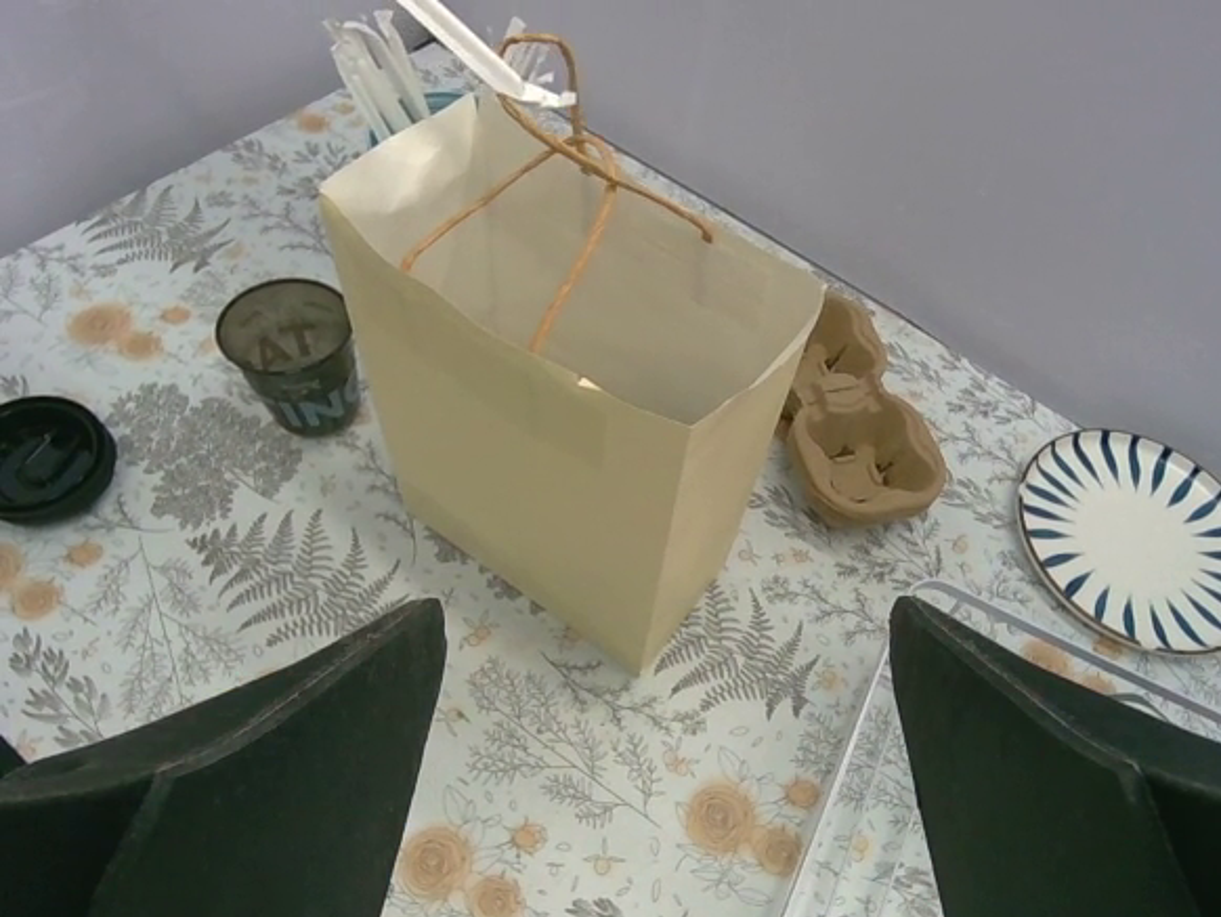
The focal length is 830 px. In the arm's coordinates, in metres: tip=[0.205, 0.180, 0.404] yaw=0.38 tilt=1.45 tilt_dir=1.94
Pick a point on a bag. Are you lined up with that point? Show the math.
Bag: pixel (584, 450)
Where the gripper would land if lowered straight down: (600, 912)
Gap right in the image ≈ -0.023 m
Gap up in the image ≈ 0.159 m
Image right, in the arm's axes = (cos(yaw), sin(yaw)) = (cos(0.38), sin(0.38)) = (0.929, 0.371)
Image up, in the arm's axes = (-sin(yaw), cos(yaw)) = (-0.371, 0.929)
Move = gap right * image right + gap up * image up = -0.023 * (0.929, 0.371) + 0.159 * (-0.371, 0.929) = (-0.080, 0.139) m
Target = tip + move = (0.205, 0.180) + (-0.080, 0.139) = (0.125, 0.319) m
Length of the move = sqrt((-0.080)^2 + 0.139^2) = 0.160 m
Lined up (within 0.02 m)? 0.160 >= 0.02, so no
